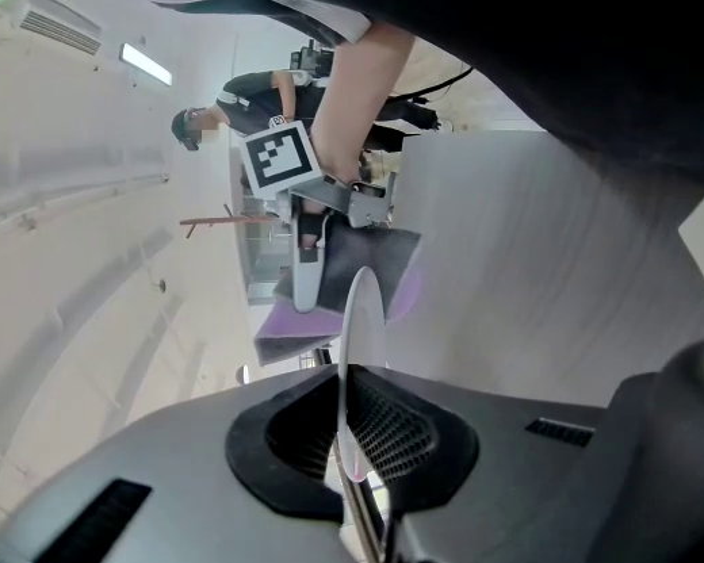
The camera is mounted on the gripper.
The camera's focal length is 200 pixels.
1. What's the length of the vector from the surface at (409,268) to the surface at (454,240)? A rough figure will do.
290 millimetres
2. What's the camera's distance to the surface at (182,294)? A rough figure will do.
3944 millimetres
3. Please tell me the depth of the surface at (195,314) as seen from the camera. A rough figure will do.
4296 millimetres
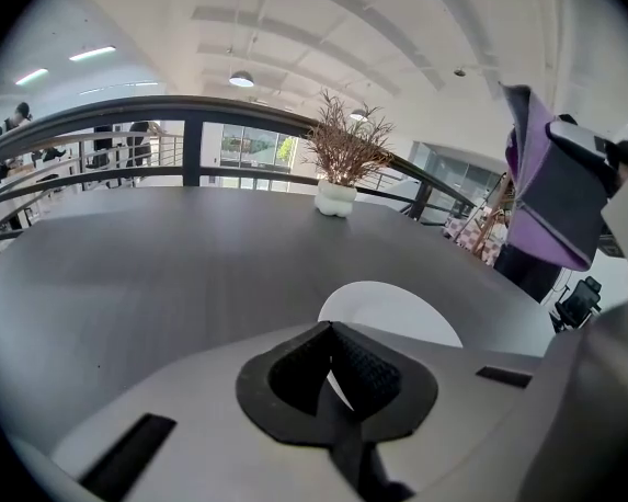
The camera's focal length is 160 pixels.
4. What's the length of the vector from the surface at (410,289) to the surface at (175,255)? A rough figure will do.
310 millimetres
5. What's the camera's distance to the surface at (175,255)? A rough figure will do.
173 millimetres
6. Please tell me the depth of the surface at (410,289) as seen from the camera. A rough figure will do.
212 millimetres
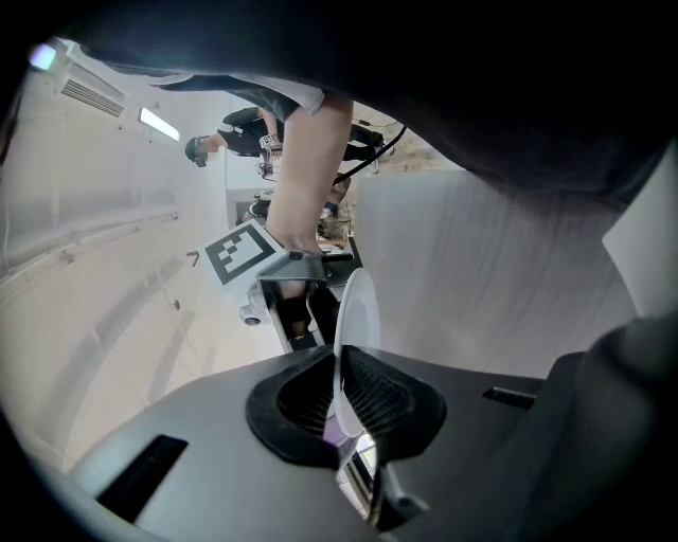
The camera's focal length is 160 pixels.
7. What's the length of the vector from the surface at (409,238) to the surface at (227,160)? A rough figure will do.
4431 millimetres
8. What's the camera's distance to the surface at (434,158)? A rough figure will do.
1016 millimetres
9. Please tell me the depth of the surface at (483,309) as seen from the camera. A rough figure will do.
244 millimetres
